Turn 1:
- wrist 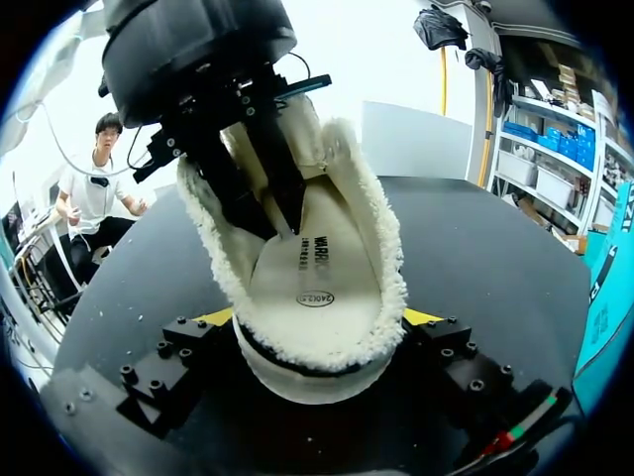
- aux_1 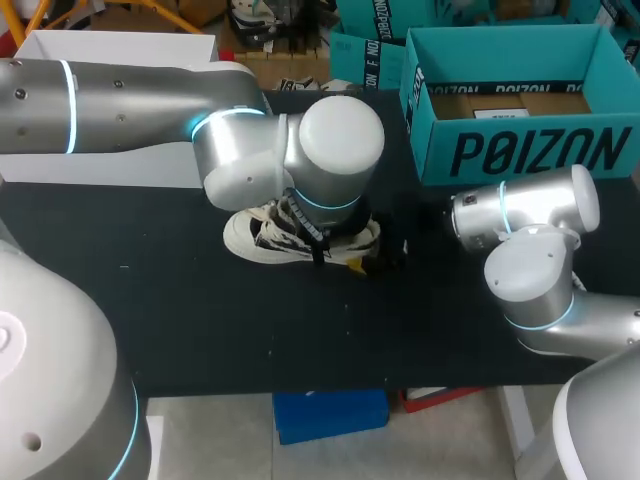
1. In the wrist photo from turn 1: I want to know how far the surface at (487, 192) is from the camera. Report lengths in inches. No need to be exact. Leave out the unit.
13
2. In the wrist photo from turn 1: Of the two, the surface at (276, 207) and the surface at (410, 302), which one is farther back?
surface at (276, 207)
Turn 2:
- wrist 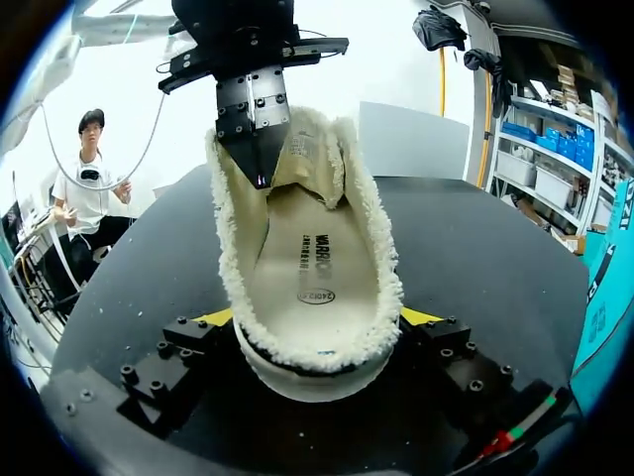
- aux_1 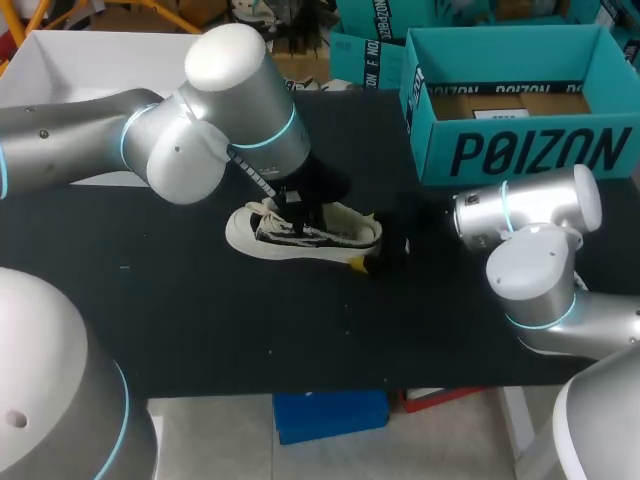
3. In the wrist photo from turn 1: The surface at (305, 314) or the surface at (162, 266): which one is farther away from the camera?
surface at (162, 266)
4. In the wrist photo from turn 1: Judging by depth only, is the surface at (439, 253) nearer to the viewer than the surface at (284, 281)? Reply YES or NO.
NO
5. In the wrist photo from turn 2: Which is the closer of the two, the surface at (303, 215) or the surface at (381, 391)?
surface at (381, 391)
